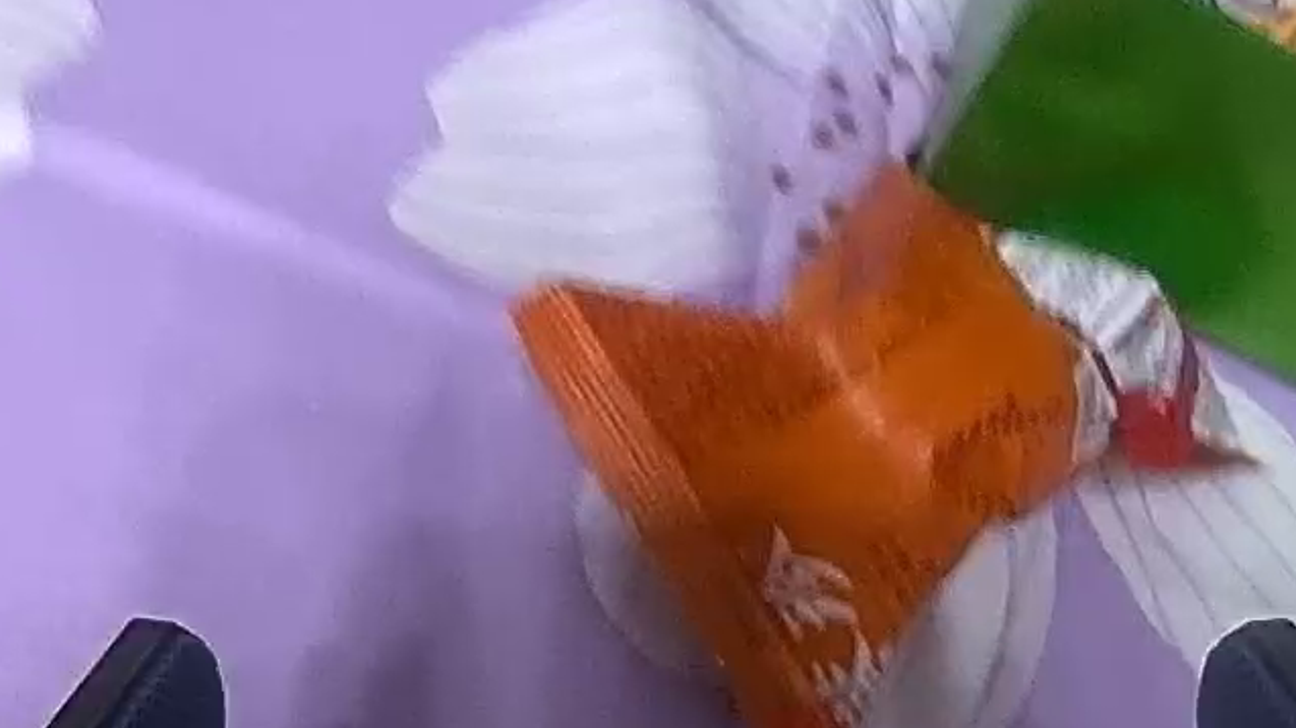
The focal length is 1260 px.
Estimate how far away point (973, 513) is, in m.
0.18
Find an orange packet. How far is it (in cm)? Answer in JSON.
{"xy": [810, 460], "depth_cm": 17.2}
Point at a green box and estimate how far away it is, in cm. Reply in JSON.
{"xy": [1128, 120], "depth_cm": 23.3}
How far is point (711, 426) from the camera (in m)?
0.18
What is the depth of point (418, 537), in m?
0.18
